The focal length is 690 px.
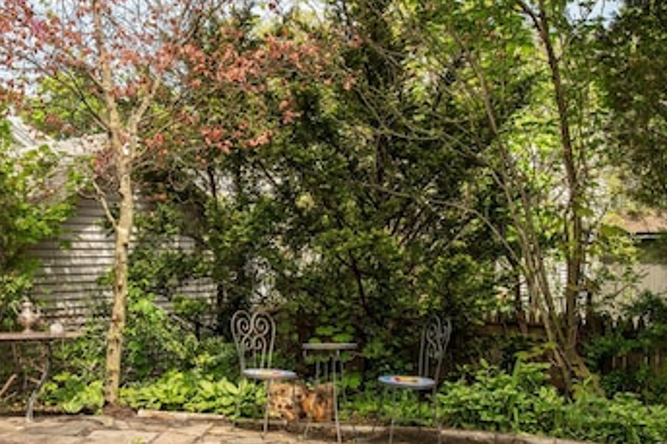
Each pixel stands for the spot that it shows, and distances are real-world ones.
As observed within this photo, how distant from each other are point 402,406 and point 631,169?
8.21ft

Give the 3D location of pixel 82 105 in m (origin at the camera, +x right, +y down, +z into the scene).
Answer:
(-2.45, -1.13, 6.63)

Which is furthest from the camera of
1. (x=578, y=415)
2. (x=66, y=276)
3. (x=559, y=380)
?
(x=66, y=276)

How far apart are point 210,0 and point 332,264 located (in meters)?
2.61

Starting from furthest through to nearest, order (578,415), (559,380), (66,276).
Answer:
1. (66,276)
2. (559,380)
3. (578,415)

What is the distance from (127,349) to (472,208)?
11.5ft

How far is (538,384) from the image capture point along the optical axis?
5.73 m

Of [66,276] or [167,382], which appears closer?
[167,382]

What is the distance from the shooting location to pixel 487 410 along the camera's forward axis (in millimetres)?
5254

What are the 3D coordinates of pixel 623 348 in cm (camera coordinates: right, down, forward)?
(246, 110, 612)

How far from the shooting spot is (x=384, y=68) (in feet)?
21.4

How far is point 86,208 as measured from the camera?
24.9ft

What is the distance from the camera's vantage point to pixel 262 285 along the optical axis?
7.07 metres

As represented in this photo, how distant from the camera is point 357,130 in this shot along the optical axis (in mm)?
6631

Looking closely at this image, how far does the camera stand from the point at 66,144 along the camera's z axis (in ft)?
25.3

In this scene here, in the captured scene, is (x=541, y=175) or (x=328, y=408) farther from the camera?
(x=541, y=175)

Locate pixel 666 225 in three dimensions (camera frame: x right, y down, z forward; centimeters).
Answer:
(259, 5, 576)

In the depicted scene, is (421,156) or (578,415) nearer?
(578,415)

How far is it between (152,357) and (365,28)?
372 cm

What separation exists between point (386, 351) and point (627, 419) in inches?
83.7

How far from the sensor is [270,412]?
17.4ft

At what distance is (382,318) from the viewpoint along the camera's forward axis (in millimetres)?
6450

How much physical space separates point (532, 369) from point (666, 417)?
0.96m
